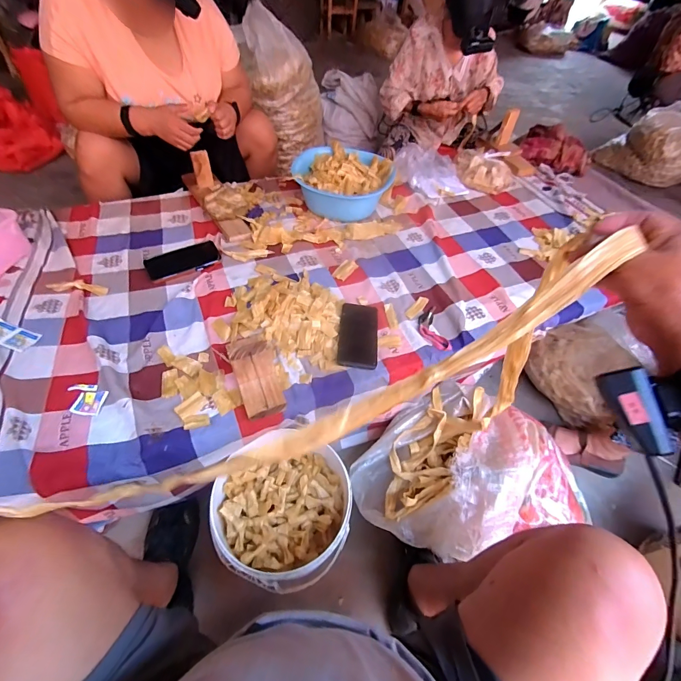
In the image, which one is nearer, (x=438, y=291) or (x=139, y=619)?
(x=139, y=619)

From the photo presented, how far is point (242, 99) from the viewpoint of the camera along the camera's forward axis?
1.14 m

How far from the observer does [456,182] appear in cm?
108.4

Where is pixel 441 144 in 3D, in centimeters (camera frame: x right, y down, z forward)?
(40.3, -78.5, 143.0)

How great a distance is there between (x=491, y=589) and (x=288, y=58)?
1567 mm

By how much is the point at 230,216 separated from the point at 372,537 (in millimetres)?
831

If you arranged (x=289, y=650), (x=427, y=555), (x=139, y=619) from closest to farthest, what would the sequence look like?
(x=289, y=650) → (x=139, y=619) → (x=427, y=555)

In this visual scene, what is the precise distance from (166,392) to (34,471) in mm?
203

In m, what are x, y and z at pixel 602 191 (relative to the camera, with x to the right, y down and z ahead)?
(0.791, -0.450, 1.080)

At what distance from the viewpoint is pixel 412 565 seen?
71.4 cm

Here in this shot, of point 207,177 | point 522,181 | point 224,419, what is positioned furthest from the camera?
point 522,181

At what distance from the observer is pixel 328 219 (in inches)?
37.40

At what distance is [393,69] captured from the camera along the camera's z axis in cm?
128.2

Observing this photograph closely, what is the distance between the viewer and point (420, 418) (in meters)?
0.84

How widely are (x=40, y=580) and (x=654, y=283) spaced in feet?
2.03

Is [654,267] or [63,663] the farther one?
[63,663]

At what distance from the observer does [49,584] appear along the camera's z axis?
0.35 m

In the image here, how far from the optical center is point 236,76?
108.0cm

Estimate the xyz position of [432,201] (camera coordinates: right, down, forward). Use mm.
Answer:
(264, -401, 1033)

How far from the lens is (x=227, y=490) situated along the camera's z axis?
673 millimetres

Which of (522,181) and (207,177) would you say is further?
(522,181)

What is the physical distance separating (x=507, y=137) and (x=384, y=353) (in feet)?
3.11

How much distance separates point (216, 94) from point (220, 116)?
0.570ft
